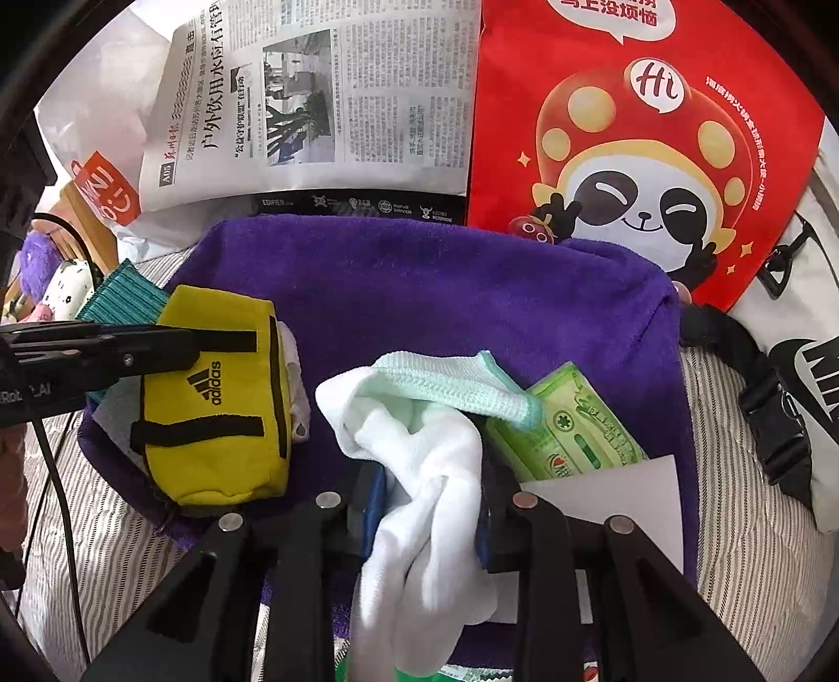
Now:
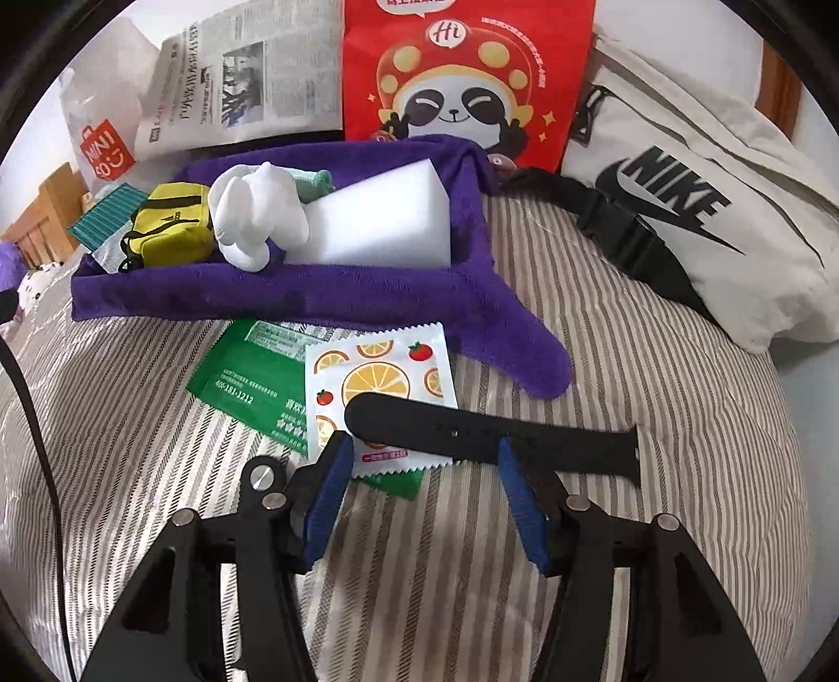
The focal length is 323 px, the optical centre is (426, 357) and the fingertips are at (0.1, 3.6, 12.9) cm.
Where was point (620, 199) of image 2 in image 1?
[788, 381]
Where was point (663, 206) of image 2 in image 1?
[824, 408]
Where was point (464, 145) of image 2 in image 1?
[655, 278]
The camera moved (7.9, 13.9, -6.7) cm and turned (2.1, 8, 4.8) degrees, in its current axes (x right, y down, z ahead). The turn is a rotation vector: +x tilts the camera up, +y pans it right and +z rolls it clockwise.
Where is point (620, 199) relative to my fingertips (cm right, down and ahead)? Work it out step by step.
In image 1: (788, 381)
Lens distortion: too large to triangulate
Depth by eye ≈ 21.9 cm
Right of the camera ≈ 16.9 cm
Down from the camera ≈ -13.7 cm
Offset = (right, down, depth) − fingertips = (16.9, -13.7, 21.9) − (0.1, 3.6, 12.9) = (16.8, -17.3, 9.0) cm
Between the fingers? no
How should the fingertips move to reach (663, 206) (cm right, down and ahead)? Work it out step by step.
In image 1: (824, 408)
Lens distortion: too large to triangulate
Depth by eye ≈ 18.8 cm
Right of the camera ≈ 19.2 cm
Down from the camera ≈ -12.3 cm
Offset = (right, down, depth) − fingertips = (19.2, -12.3, 18.8) − (0.1, 3.6, 12.9) = (19.1, -15.9, 5.9) cm
Between the fingers? no
